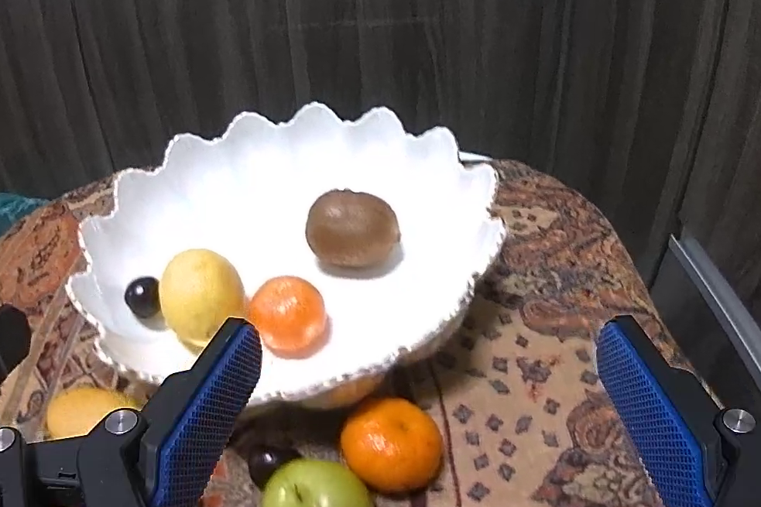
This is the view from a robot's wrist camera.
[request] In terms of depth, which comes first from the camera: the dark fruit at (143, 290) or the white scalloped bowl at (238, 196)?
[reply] dark fruit
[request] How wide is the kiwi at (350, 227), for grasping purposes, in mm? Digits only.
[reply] 62
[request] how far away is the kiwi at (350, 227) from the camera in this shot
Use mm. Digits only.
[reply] 304
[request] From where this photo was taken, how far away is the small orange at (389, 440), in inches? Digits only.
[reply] 7.4
